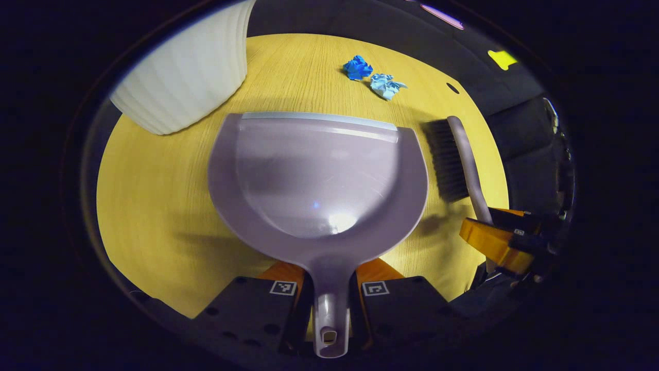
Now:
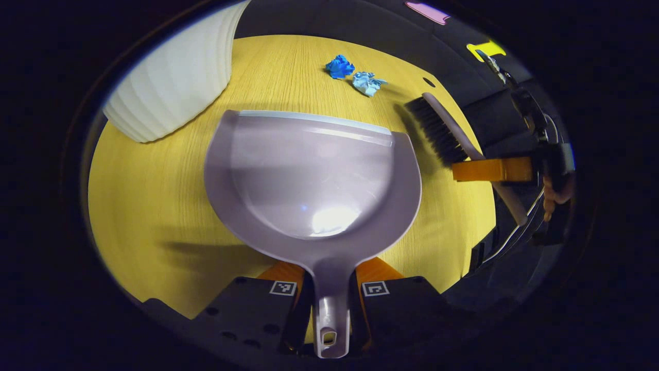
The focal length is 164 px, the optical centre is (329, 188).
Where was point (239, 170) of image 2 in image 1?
[243, 168]
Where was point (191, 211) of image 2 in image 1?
[198, 203]
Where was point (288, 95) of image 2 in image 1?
[302, 95]
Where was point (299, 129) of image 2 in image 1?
[308, 127]
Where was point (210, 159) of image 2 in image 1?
[214, 156]
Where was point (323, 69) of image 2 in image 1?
[340, 69]
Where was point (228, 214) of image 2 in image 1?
[229, 210]
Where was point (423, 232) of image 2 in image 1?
[428, 245]
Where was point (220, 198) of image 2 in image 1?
[223, 195]
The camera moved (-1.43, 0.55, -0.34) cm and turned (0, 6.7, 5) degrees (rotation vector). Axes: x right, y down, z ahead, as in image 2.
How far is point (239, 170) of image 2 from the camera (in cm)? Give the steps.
In image 1: (243, 168)
Lens distortion: too large to triangulate
Depth by eye ≈ 13.9 cm
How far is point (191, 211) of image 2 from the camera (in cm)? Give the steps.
In image 1: (198, 203)
Lens distortion: too large to triangulate
Depth by eye ≈ 12.3 cm
